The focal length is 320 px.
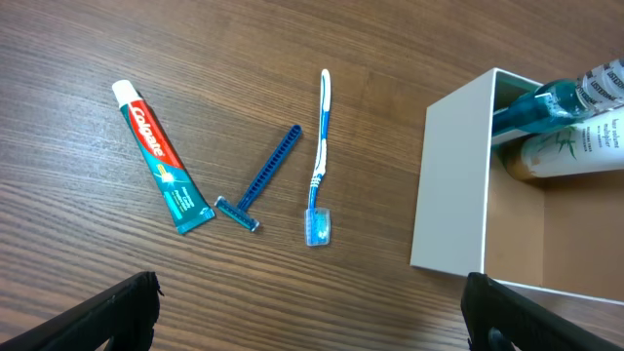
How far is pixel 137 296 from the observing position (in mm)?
84

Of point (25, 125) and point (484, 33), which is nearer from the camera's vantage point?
point (25, 125)

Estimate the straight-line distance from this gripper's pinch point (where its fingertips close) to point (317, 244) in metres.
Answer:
0.22

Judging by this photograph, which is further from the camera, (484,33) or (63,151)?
(484,33)

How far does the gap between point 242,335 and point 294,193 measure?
0.457ft

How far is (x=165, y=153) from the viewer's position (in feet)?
0.92

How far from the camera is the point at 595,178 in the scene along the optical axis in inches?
13.66

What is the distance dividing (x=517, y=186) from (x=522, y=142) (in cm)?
5.6

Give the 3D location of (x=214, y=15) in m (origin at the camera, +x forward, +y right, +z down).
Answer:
(0.328, -0.103, -0.169)

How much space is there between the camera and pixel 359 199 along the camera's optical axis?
13.18 inches

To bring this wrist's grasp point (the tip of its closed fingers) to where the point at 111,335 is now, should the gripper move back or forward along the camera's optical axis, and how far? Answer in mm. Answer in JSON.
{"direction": "back", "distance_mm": 21}

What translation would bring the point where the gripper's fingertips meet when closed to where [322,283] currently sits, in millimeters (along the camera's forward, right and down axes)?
(215, 11, 71)

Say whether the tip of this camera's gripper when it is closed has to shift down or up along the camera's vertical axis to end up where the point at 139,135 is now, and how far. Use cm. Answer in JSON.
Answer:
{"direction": "up", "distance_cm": 7.0}

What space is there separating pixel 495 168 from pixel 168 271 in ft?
1.25

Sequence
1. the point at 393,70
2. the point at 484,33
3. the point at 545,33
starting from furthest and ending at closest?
the point at 545,33, the point at 484,33, the point at 393,70

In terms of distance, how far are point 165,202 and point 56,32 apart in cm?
18.5

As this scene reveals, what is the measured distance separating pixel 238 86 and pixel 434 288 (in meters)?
0.30

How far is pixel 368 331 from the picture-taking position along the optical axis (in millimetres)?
314

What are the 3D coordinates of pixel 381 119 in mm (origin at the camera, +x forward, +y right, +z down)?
(358, 79, -64)

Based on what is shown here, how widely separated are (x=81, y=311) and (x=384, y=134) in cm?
32.6

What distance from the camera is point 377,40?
375 millimetres

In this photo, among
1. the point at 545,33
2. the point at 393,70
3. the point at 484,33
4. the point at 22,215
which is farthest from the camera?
the point at 545,33

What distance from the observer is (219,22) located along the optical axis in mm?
328

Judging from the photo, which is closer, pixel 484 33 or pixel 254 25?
pixel 254 25

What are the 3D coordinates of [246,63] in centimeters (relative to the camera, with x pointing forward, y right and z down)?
(32.8, -6.9, -11.7)

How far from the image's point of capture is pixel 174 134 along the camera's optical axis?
29.9cm

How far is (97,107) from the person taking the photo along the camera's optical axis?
0.936ft
